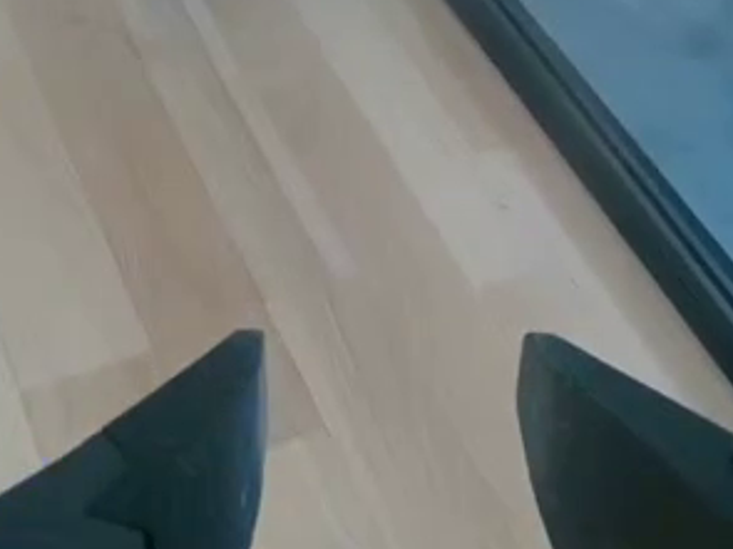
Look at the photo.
As seen in the photo, which lies farther from the camera: the point at (460, 483) or the point at (567, 361)?
point at (460, 483)

Depth reading at the point at (155, 331)? (Unit: inches)
11.2

If you measured straight from the point at (13, 349) to the point at (567, 361) with a ruler, what would you get? (Unit: inches)
8.5

the depth at the point at (704, 463)? (Unit: inches)
2.9

Tell me: the point at (443, 455) or the point at (431, 195), which is nearer the camera?
point at (443, 455)

What's the range from the camera to the point at (13, 349)? (Unit: inches)
10.3

Checking: how far is the point at (431, 195) from the point at (704, 463)? (Unit: inches)
12.1

